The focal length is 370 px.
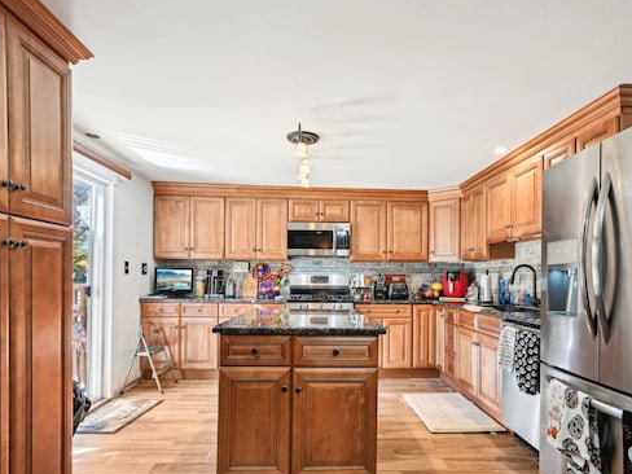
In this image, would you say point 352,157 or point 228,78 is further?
point 352,157

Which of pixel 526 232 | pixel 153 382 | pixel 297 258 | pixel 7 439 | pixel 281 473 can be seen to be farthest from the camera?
pixel 297 258

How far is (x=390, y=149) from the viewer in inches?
125

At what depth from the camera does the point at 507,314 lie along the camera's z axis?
9.55 ft

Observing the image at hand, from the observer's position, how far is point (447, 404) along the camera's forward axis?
3443mm

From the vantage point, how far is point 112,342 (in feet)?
11.6

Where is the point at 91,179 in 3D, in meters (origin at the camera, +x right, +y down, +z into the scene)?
(-1.97, -0.50, 3.34)

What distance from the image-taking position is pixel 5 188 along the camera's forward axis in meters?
1.44

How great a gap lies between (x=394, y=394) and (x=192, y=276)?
2.80 meters

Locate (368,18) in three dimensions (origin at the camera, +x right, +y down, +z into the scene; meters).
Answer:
(0.22, -0.89, 1.56)

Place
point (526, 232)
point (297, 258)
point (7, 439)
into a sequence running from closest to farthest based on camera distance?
point (7, 439) → point (526, 232) → point (297, 258)

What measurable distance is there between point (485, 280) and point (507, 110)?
2.30 metres

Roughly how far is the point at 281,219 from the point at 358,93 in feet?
8.70

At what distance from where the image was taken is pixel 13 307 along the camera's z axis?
4.77 ft

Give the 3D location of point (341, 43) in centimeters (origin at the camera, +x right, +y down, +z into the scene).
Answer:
(12, -88, 172)

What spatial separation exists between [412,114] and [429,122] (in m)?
0.20

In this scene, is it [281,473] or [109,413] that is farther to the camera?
[109,413]

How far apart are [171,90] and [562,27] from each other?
197 cm

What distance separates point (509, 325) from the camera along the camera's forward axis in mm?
2715

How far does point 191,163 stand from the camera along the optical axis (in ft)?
12.2

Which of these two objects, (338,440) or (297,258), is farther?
(297,258)

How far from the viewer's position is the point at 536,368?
235cm

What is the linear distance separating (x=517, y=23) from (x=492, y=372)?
263 cm
